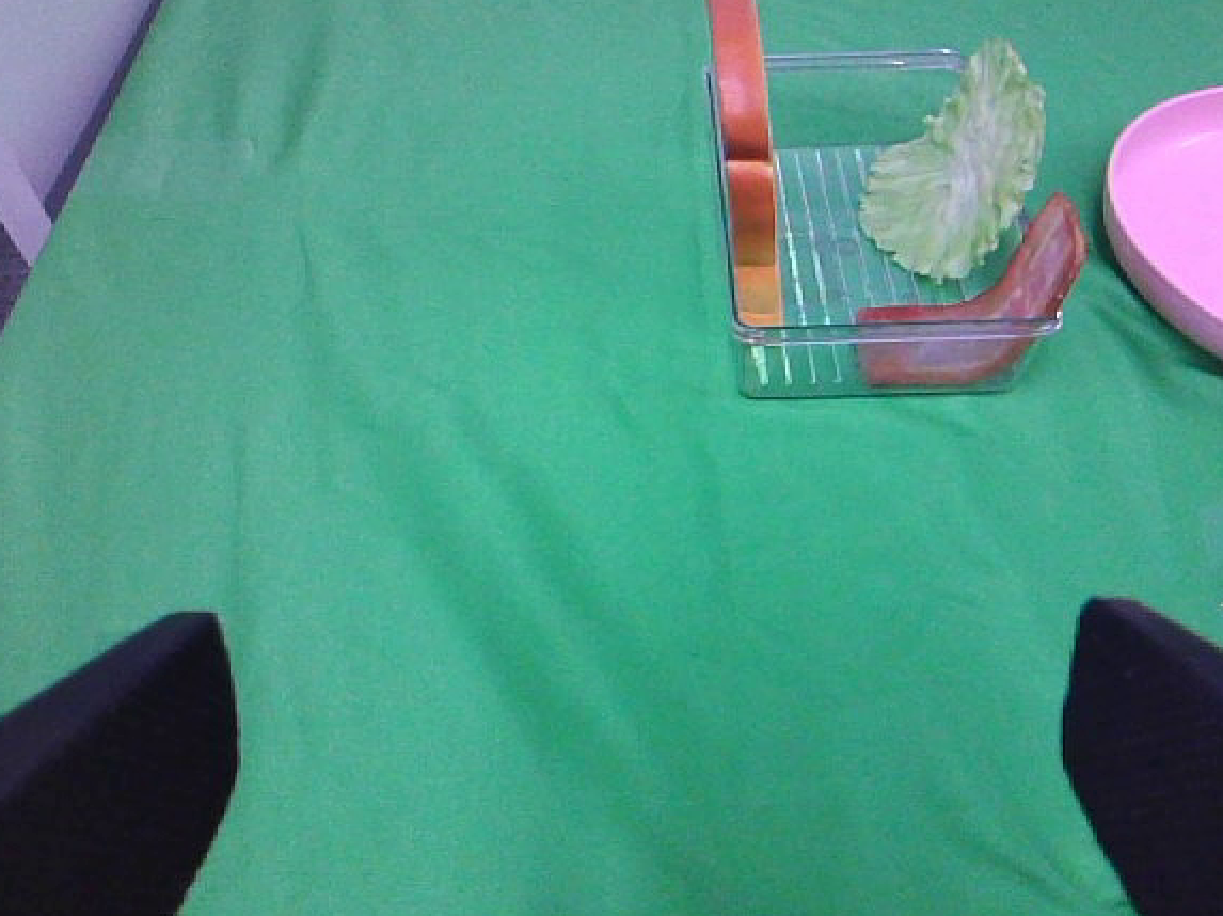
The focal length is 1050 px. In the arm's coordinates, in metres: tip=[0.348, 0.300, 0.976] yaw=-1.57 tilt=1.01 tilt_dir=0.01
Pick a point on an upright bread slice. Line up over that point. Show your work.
Upright bread slice: pixel (739, 139)
Going straight down, the gripper lands: below the picture
Offset right in the picture ≈ 0.036 m
Offset up in the picture ≈ 0.285 m
Picture right, in the arm's axes = (cos(yaw), sin(yaw)) = (cos(-1.57), sin(-1.57)) = (0.001, -1.000)
Picture up, in the arm's axes = (-sin(yaw), cos(yaw)) = (1.000, 0.001)
Move = offset right × picture right + offset up × picture up = 0.036 × (0.001, -1.000) + 0.285 × (1.000, 0.001) = (0.285, -0.036) m
New position = tip + move = (0.348, 0.300) + (0.285, -0.036) = (0.633, 0.264) m
Distance to move = √(0.285² + (-0.036)²) = 0.287 m
Lined up already (within 0.02 m)? 0.287 ≥ 0.02, so no
